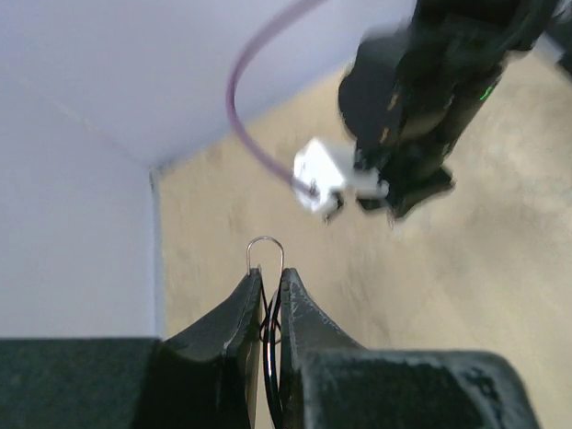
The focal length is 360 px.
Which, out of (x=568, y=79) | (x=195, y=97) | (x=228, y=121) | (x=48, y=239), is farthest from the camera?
(x=228, y=121)

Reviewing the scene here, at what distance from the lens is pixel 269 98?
75.1 cm

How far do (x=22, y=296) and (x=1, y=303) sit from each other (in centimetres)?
2.5

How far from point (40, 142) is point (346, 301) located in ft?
1.807

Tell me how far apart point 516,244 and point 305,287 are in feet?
0.906

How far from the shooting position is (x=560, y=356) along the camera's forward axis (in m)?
0.354

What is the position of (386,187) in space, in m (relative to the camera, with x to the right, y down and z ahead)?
(0.091, -0.024, 0.321)

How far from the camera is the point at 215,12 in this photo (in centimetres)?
59.3

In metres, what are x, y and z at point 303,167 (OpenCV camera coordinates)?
(0.016, -0.041, 0.315)

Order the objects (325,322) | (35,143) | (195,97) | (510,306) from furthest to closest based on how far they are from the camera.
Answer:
1. (195,97)
2. (35,143)
3. (510,306)
4. (325,322)

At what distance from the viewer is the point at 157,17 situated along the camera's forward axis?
582mm

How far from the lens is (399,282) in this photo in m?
0.461

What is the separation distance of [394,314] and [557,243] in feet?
0.662

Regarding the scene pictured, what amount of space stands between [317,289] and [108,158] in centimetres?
50.2

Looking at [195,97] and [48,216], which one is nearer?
[48,216]

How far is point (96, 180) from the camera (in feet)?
2.173

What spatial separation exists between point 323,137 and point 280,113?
0.415ft

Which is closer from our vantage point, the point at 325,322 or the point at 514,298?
the point at 325,322

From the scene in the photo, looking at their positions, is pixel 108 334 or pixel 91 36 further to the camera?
pixel 91 36

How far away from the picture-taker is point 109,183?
690 mm

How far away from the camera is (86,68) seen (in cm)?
62.9

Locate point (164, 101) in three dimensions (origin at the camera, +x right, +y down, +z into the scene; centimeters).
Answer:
(-24.1, -22.3, 71.1)

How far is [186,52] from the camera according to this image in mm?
639
